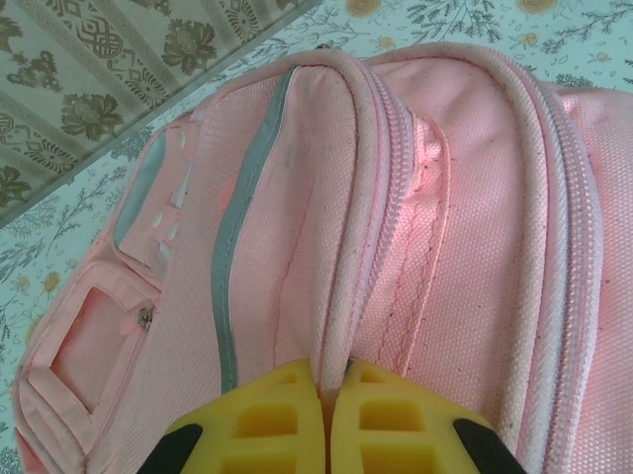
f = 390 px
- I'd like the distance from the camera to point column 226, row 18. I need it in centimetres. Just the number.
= 44.5
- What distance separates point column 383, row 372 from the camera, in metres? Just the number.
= 0.082
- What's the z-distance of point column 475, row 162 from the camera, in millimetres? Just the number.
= 111
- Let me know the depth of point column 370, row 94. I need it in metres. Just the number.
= 0.098
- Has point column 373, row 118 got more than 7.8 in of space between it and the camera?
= nope
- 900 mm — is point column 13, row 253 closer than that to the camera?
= yep
